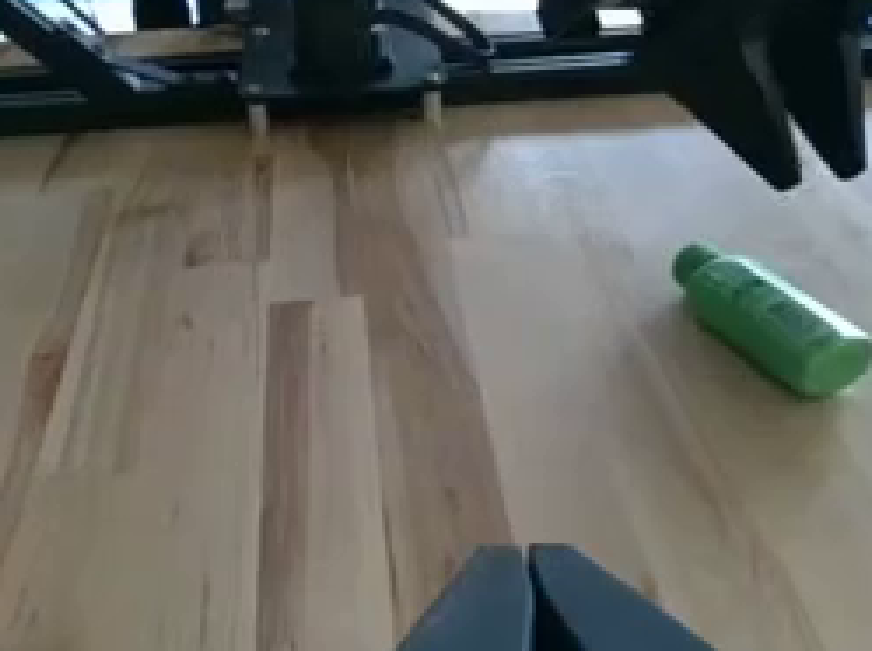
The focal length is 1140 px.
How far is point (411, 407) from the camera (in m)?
0.459
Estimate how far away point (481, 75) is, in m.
0.710
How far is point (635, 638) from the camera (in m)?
0.082
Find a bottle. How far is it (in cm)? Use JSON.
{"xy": [772, 316], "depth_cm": 46.0}
